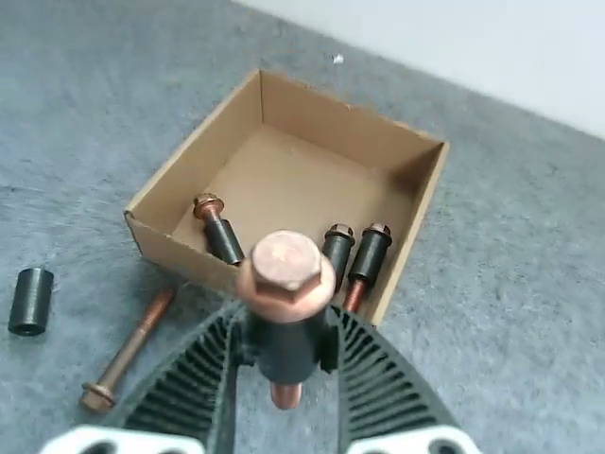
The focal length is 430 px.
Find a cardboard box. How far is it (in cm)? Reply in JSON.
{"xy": [297, 160], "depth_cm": 33.6}
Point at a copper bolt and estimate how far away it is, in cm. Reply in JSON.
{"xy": [97, 397], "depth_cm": 21.6}
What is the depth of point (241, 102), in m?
0.307
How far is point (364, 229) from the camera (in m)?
0.307
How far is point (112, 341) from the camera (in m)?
0.243
